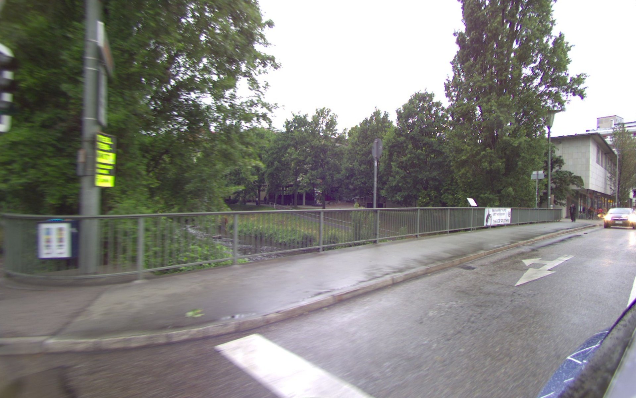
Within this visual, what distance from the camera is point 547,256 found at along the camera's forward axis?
860cm

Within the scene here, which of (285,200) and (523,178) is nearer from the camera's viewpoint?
(523,178)

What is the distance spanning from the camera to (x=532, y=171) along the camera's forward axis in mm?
25798

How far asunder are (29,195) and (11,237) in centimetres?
351

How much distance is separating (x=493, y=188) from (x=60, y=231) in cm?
3111

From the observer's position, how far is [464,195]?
99.8 feet

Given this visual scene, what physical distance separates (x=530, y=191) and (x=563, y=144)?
20456 millimetres

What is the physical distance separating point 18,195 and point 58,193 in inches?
49.8

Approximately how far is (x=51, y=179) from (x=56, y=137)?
2.87ft

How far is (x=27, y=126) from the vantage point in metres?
6.60

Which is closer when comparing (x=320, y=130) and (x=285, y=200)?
(x=320, y=130)

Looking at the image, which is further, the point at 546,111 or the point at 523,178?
the point at 523,178

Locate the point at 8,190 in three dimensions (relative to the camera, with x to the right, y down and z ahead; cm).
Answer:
(-623, -9, 672)

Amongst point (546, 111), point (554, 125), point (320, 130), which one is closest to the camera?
point (546, 111)

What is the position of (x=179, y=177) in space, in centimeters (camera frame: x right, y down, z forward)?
(-340, -43, 830)

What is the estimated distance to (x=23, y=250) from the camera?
4.96 meters

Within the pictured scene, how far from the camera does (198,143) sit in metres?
7.96

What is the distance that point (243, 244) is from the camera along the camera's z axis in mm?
6457

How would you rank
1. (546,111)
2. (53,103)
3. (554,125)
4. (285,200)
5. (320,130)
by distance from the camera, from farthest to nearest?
(285,200), (320,130), (554,125), (546,111), (53,103)

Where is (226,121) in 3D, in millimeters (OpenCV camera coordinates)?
(-2296, -1845, 8594)

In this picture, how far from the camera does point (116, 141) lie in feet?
23.0

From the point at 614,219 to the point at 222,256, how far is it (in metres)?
26.1

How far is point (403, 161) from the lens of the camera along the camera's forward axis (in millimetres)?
34255
